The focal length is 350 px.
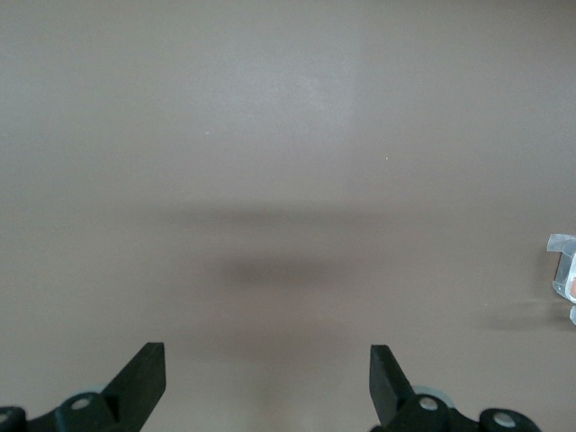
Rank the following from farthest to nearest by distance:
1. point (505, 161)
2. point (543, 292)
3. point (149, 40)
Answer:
point (543, 292), point (505, 161), point (149, 40)

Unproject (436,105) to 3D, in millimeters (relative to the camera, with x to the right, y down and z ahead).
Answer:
(219, -173, 524)

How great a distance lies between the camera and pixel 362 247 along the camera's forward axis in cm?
56.7

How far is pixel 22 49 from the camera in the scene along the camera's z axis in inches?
19.44

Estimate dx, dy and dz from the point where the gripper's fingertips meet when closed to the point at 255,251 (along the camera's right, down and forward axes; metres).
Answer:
(-0.047, -0.011, 0.400)

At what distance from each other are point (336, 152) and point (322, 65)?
0.128 metres

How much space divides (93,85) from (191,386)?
516 millimetres

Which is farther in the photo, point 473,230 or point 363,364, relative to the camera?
point 363,364

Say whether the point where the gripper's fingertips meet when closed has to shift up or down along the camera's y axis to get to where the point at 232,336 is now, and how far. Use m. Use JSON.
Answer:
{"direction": "down", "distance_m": 0.136}

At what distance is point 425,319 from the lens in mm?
598

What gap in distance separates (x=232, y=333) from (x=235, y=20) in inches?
19.22

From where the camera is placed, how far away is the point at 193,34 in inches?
19.48

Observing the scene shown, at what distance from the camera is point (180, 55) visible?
0.500 m

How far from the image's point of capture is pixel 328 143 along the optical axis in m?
0.532

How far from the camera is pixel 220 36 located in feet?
1.628

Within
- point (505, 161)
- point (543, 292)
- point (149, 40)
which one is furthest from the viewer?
point (543, 292)

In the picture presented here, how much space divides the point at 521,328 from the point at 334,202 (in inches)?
15.88

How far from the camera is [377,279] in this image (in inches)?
22.82

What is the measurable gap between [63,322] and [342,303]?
1.545 feet

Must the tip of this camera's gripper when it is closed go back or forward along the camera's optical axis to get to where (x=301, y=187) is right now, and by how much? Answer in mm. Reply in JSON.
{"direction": "forward", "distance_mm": 381}

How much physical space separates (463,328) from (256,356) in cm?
36.5

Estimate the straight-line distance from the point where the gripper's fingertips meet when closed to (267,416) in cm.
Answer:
55.1

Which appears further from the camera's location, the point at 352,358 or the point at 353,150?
the point at 352,358

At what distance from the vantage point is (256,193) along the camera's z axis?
0.545 metres

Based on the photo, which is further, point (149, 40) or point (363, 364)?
point (363, 364)

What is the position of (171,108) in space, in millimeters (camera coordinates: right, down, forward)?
(-177, -165, 515)

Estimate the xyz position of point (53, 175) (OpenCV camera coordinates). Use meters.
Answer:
(-0.364, -0.069, 0.531)
